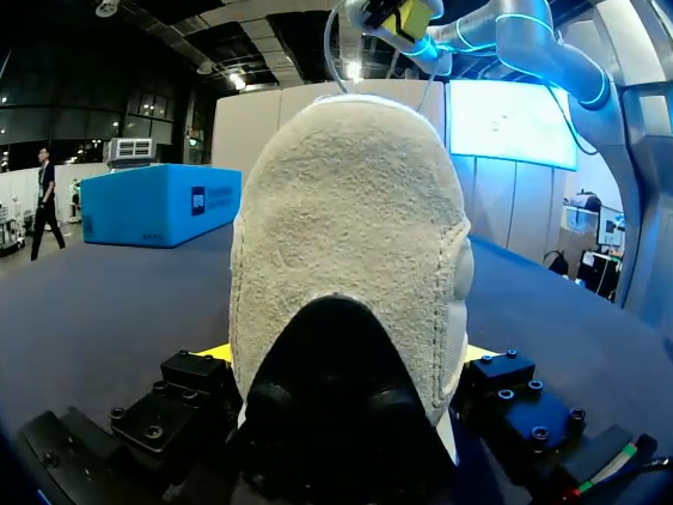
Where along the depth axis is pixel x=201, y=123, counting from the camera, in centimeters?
503.3 centimeters.
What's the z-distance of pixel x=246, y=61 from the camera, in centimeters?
432.1 centimeters.
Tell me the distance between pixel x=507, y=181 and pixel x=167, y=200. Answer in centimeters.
255.5 centimeters.
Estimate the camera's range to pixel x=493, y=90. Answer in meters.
1.360 meters.
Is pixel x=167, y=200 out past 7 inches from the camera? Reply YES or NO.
YES.
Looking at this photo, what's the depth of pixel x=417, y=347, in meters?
0.054 meters.
